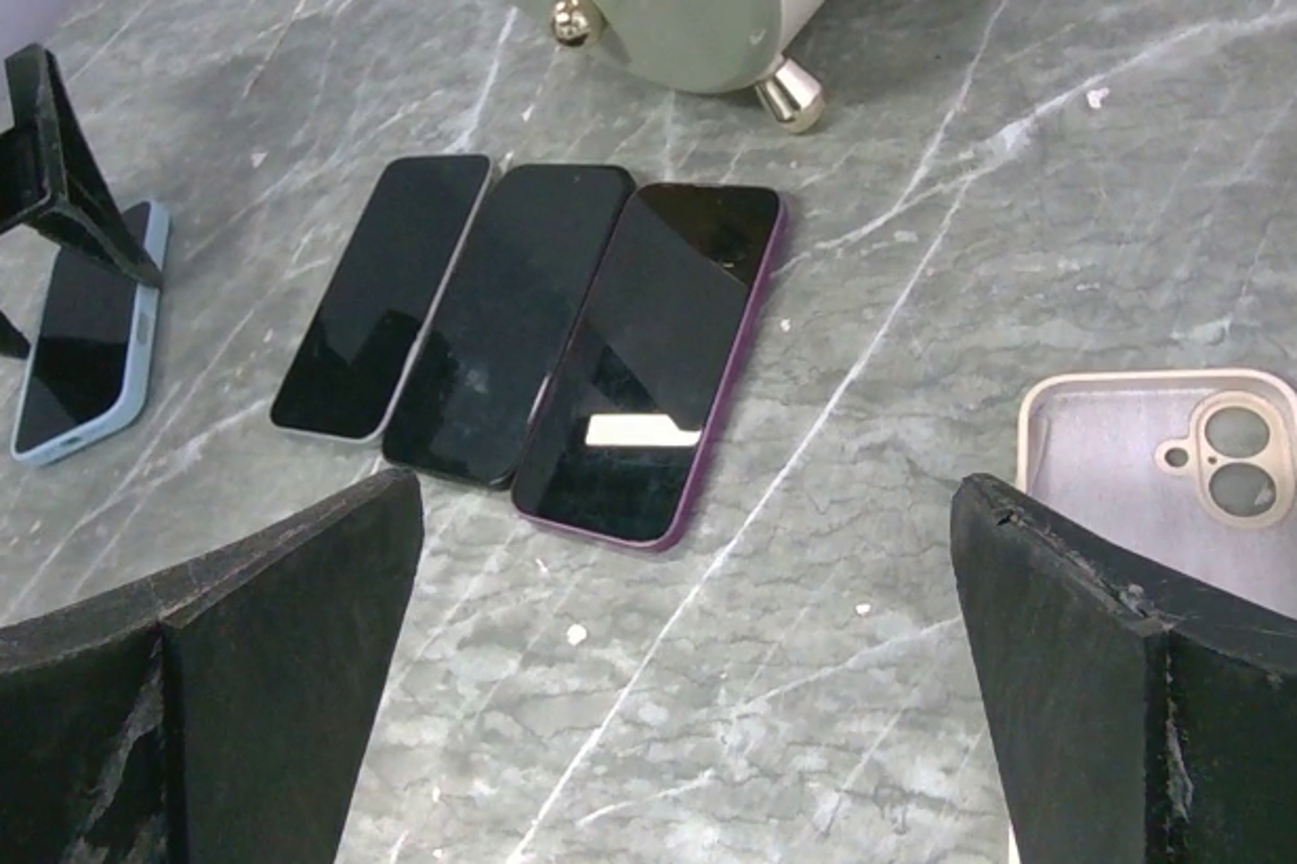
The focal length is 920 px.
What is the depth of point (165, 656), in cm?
8.1
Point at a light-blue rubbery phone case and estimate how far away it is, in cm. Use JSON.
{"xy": [143, 324], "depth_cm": 46.5}
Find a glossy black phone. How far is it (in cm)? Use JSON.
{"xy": [528, 261], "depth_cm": 38.3}
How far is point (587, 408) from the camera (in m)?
0.339
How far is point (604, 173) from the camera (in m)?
0.391
